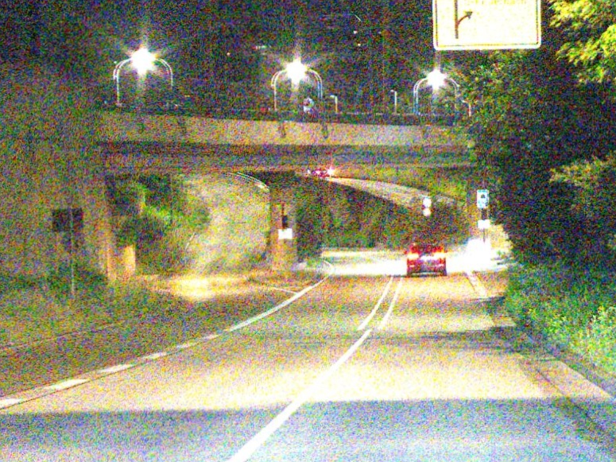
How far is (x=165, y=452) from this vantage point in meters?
23.2

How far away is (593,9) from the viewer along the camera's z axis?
49.5 metres

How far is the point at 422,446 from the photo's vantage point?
23899 millimetres

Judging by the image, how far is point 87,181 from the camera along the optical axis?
7904cm

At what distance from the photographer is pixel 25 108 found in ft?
235

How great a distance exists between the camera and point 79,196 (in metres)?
78.0

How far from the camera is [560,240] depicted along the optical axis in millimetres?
64909

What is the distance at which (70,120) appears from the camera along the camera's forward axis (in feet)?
253

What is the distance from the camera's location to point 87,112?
80533 mm
